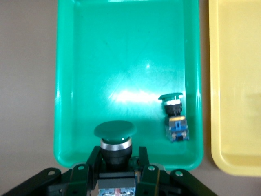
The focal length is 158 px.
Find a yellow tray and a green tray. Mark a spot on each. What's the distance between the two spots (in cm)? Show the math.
Yellow tray: pixel (236, 81), depth ≈ 27.7 cm
Green tray: pixel (122, 49), depth ≈ 29.7 cm
Offset across the image ≈ 21.2 cm
Depth offset = 29.7 − 27.7 = 2.0 cm
Straight-line distance = √(offset across the image² + depth offset²) = √(21.2² + 2.0²) = 21.3 cm
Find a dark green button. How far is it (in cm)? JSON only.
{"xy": [115, 136], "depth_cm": 12.8}
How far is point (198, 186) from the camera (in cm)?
9.6
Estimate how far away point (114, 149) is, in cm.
12.8
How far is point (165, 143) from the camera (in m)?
0.280
